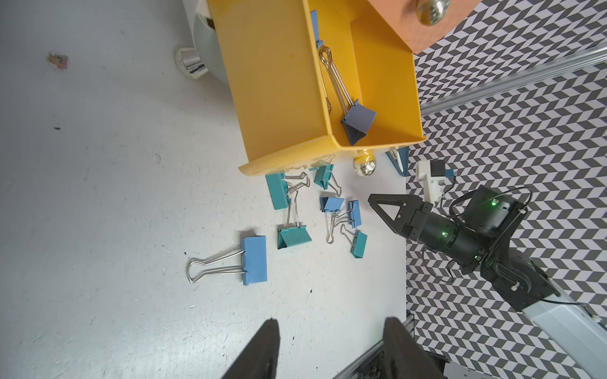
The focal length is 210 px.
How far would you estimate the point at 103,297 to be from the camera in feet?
0.53

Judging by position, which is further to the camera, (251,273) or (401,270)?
(401,270)

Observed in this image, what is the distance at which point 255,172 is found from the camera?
0.15 meters

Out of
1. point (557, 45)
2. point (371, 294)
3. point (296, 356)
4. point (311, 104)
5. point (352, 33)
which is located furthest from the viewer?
point (557, 45)

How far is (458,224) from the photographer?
35.1cm

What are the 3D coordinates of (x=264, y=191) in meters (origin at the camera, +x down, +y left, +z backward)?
(-0.012, 0.073, -0.286)

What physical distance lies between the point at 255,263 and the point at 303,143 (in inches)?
7.43

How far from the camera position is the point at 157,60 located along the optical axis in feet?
0.65

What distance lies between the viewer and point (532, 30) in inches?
20.75

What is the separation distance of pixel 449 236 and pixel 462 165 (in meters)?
0.53

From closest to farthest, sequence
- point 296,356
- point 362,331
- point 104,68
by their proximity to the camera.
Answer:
point 104,68 < point 296,356 < point 362,331

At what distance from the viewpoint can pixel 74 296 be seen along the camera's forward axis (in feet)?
0.49

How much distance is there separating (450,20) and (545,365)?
0.85 m

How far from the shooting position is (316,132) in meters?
0.11

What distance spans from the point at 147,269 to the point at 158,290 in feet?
0.07

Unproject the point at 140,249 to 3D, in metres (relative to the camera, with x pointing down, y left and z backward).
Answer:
(0.039, 0.152, -0.180)

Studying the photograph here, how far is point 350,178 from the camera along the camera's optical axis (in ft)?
1.55

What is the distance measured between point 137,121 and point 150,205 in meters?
0.07

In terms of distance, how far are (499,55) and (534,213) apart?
0.44 m

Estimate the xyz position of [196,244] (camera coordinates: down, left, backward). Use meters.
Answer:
(0.042, 0.125, -0.216)

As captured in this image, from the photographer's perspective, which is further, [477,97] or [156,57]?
[477,97]

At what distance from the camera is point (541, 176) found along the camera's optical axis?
24.62 inches

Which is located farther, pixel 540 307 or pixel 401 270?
pixel 401 270
